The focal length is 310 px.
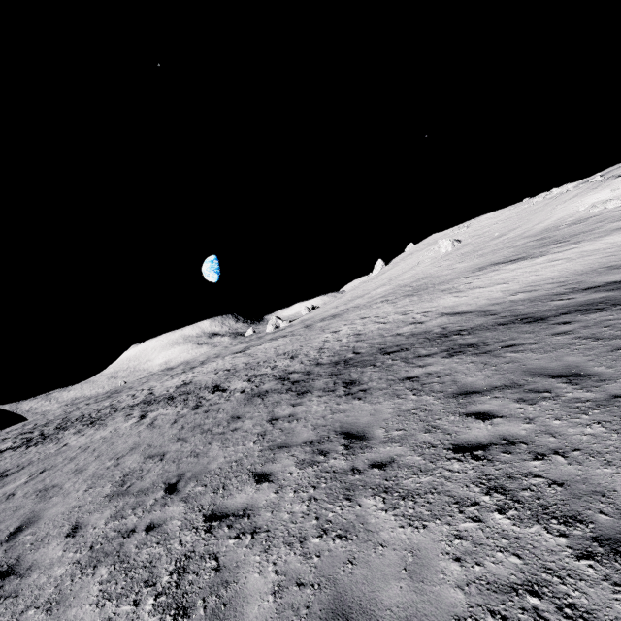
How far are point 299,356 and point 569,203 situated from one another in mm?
36038

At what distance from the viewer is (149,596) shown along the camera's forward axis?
3.80 metres

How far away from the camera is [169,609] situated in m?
3.50

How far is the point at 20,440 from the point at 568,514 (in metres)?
40.6

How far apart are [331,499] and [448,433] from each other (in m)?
2.23

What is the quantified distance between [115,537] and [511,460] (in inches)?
258

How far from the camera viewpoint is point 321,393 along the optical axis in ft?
33.5

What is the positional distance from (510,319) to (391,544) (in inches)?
418

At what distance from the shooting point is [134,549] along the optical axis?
491 cm

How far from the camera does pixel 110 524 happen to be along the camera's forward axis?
6043mm

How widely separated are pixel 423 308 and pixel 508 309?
8.12 m

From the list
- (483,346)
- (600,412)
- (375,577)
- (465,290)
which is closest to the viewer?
(375,577)

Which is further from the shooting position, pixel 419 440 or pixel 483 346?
pixel 483 346

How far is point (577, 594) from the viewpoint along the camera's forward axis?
2.34 m

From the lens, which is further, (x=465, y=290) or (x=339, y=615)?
(x=465, y=290)

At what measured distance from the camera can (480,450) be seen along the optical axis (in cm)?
445

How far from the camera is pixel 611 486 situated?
316cm

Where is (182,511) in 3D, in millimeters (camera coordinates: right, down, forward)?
(-2291, 3615, 5574)

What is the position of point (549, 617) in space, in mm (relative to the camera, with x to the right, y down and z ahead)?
(1741, 2235, 2260)

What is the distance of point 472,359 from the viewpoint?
852cm

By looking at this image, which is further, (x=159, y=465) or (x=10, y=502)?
(x=10, y=502)

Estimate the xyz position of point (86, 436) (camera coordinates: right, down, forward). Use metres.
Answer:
(-12.94, 7.27, 17.97)

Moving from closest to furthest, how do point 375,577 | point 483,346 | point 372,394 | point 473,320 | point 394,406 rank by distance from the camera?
point 375,577 → point 394,406 → point 372,394 → point 483,346 → point 473,320
